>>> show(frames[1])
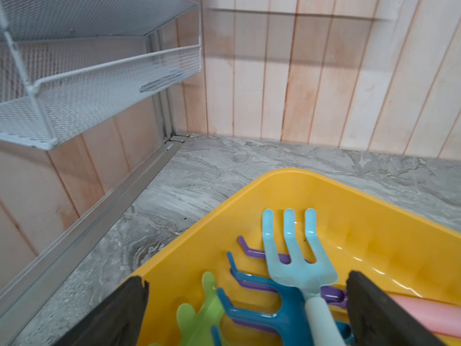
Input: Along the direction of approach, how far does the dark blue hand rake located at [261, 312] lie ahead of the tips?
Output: 4.6 cm.
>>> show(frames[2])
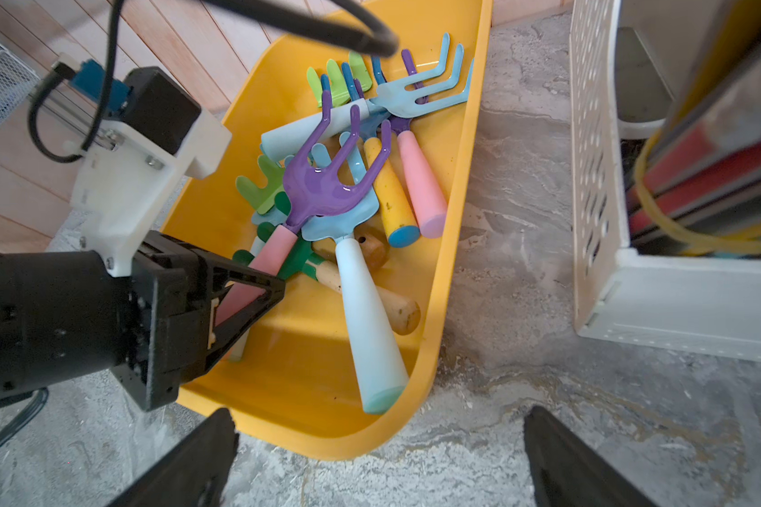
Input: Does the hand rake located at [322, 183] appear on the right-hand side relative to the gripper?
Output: No.
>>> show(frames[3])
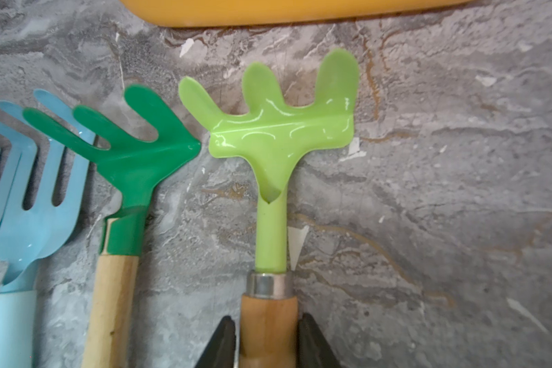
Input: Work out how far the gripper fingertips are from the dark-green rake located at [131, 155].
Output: 11.5 cm.
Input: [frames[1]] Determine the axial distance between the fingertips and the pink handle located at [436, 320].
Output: 3.3 cm.
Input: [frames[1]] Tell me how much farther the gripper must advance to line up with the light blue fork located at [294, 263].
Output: 8.3 cm.
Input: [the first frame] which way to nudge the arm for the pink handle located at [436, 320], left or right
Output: Right.
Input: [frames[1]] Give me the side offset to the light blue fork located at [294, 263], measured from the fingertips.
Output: Right 5.0 cm.
